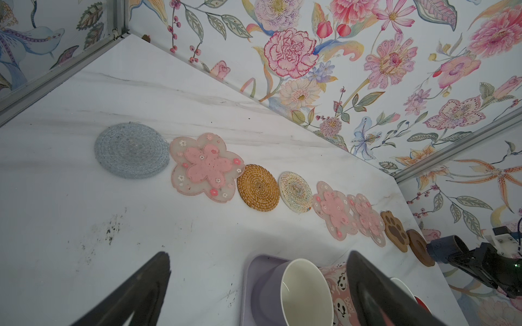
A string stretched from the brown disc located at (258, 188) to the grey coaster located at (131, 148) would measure twenty-five centimetres.
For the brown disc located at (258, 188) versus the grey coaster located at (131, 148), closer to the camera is the grey coaster.
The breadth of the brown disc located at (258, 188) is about ten centimetres.
